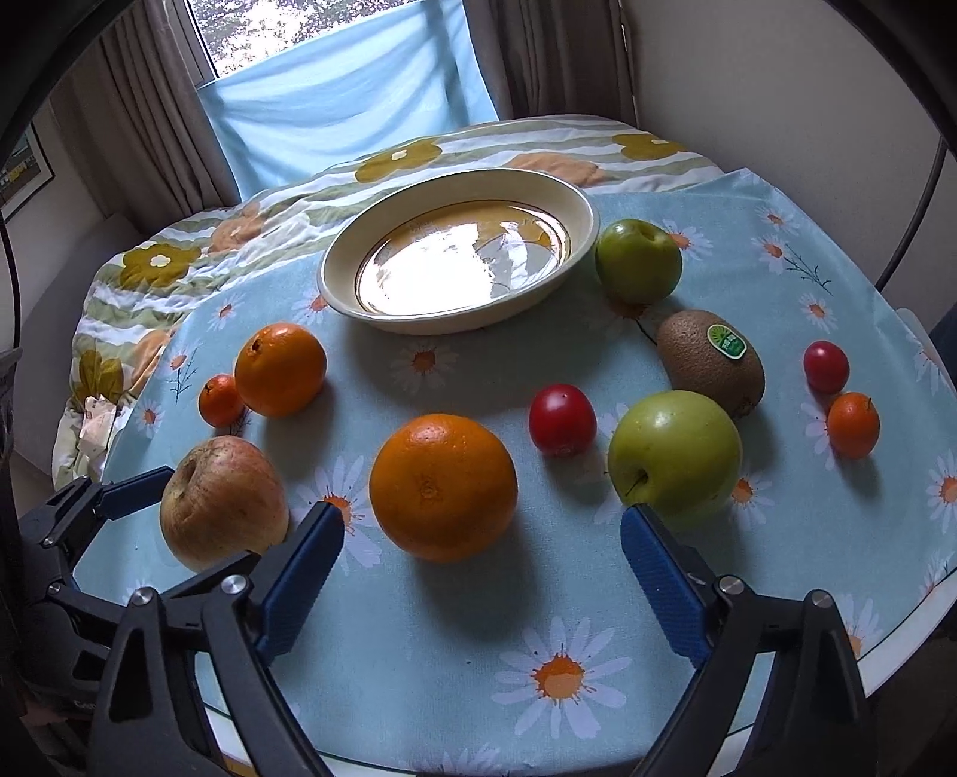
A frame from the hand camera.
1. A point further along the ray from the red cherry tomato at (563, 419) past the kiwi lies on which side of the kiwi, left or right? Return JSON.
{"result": "right"}
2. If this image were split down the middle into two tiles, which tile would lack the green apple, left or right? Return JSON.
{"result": "left"}
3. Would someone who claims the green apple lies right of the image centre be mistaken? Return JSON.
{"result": "no"}
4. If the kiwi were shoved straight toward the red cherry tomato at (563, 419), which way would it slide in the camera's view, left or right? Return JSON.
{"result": "left"}
